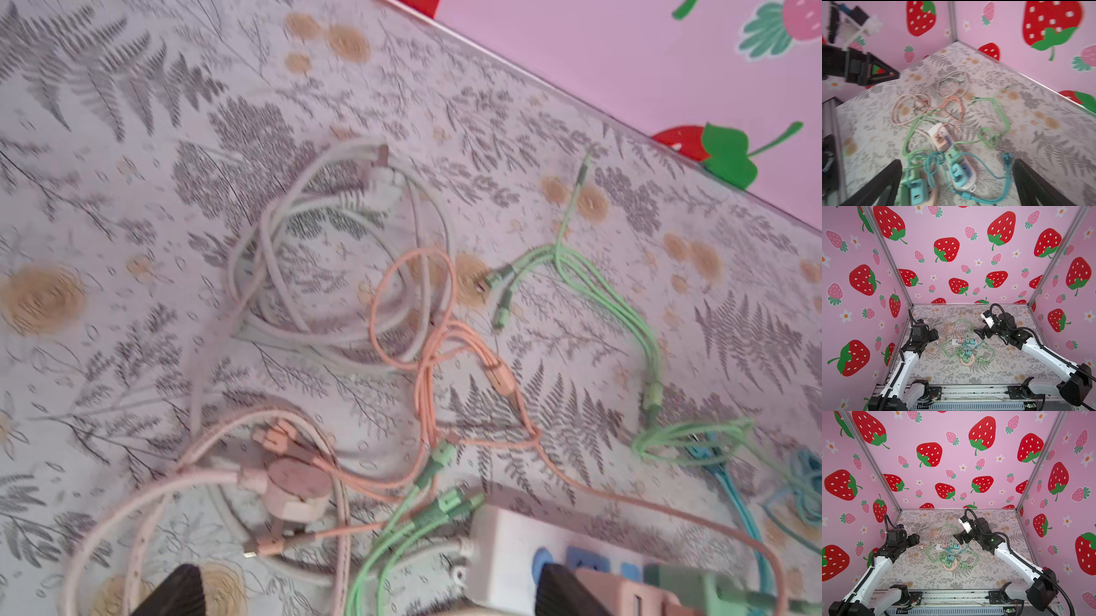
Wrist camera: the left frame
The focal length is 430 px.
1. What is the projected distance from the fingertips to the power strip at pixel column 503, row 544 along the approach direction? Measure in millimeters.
117 millimeters more.
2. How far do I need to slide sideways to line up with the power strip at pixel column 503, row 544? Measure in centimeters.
It's 7.9 centimeters right.
